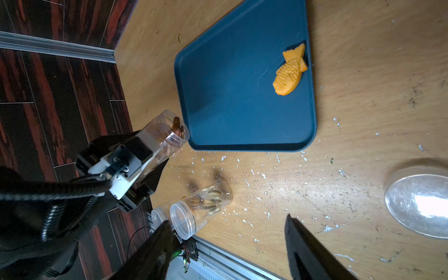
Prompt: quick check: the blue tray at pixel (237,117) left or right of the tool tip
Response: The side of the gripper that the blue tray at pixel (237,117) is on is the right.

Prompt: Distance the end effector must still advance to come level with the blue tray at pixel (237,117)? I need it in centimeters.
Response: Counting only the direction the gripper points, the blue tray at pixel (237,117) is ahead of the jaw tips by 22.5 cm.

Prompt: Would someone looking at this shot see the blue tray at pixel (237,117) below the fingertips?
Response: No.

